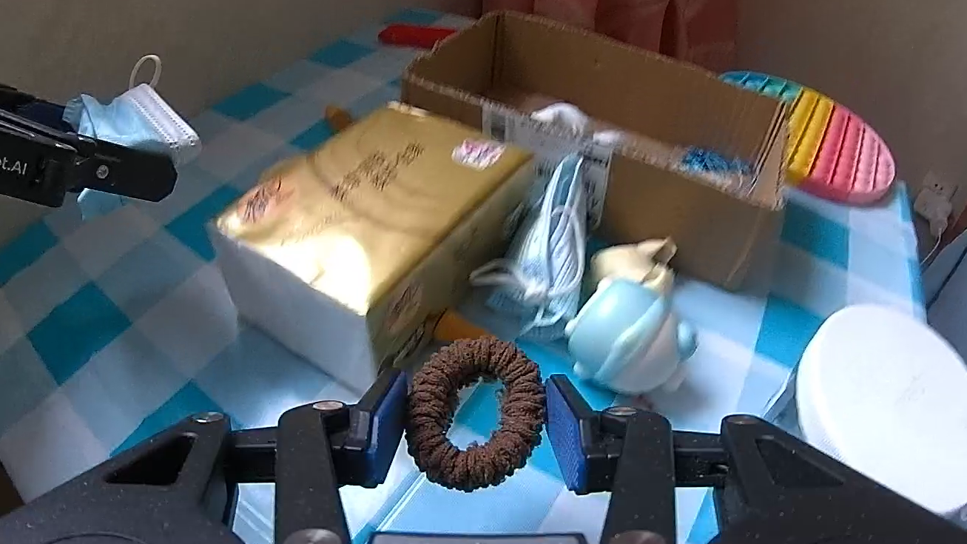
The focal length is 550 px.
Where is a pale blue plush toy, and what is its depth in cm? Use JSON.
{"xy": [629, 342], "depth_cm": 20.9}
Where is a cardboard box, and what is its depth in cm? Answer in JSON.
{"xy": [354, 241], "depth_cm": 21.1}
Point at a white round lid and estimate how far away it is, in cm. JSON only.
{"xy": [888, 398], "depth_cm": 15.4}
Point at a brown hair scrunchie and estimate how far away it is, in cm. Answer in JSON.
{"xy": [431, 402], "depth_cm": 14.2}
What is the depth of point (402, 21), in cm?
54.9
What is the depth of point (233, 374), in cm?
22.9
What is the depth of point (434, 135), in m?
0.269
